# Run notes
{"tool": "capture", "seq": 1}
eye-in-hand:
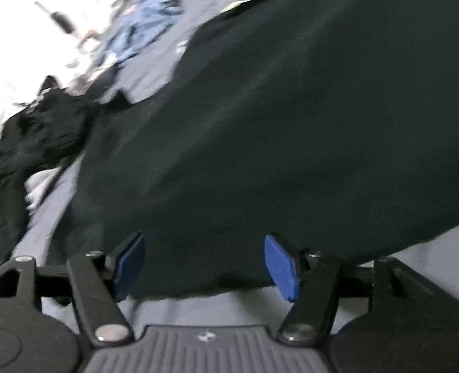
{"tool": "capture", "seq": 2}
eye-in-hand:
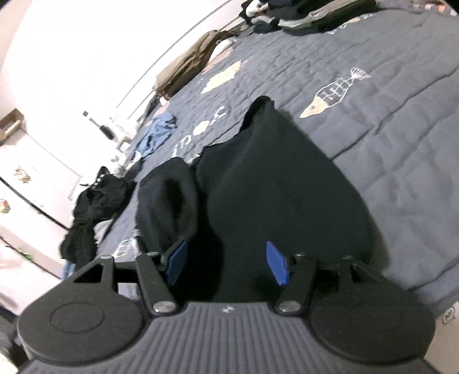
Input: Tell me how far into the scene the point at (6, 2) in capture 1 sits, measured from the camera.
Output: ~59.2 inches
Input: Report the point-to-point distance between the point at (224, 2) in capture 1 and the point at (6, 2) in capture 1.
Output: ~80.8 inches
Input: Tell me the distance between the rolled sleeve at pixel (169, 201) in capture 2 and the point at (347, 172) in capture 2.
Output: ~9.5 inches
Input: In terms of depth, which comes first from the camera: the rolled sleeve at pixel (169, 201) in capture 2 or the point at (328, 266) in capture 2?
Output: the point at (328, 266) in capture 2
